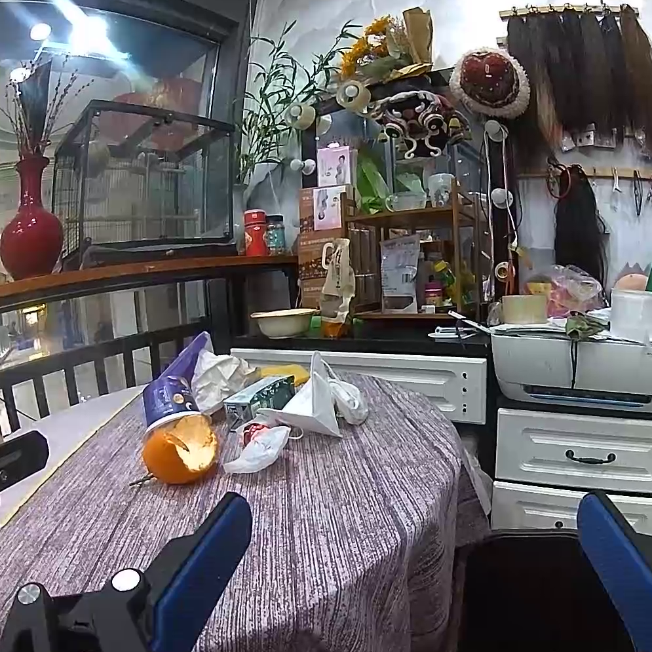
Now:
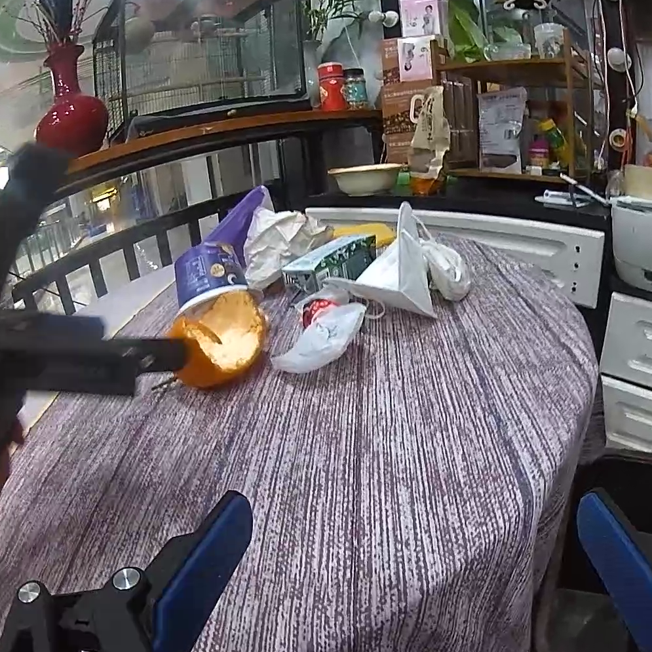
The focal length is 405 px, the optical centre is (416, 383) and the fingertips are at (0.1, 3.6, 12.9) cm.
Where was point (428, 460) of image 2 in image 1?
[337, 521]
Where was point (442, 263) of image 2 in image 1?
[344, 396]
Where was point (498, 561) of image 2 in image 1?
[383, 574]
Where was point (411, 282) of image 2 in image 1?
[322, 411]
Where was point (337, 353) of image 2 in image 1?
[272, 459]
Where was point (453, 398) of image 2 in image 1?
[354, 486]
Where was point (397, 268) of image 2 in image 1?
[311, 401]
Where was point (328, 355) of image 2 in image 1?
[266, 460]
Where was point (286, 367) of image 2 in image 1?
[236, 469]
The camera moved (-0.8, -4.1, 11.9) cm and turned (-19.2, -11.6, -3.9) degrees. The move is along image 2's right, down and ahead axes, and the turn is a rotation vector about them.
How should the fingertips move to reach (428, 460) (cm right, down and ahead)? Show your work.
Same point in image 1: (337, 521)
Lens distortion: too large to triangulate
Depth ≈ 21.4 cm
Right of the camera = (x − centre x) × depth / focal length = (428 − 416) × 21.4 / 405 = 0.6 cm
Down from the camera = (y − centre y) × depth / focal length = (460 − 383) × 21.4 / 405 = 4.1 cm
Offset = (right, down, depth) − fingertips = (0.6, 4.1, 21.4) − (0.1, 3.6, 12.9) = (0.5, 0.5, 8.5) cm
Between the fingers? no
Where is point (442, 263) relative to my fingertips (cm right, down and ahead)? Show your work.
Same point in image 1: (344, 396)
Lens distortion: too large to triangulate
Depth ≈ 35.4 cm
Right of the camera ≈ 2.3 cm
Down from the camera ≈ -10.9 cm
Offset = (right, down, depth) − fingertips = (2.3, -10.9, 35.4) − (0.1, 3.6, 12.9) = (2.2, -14.5, 22.5) cm
Between the fingers? no
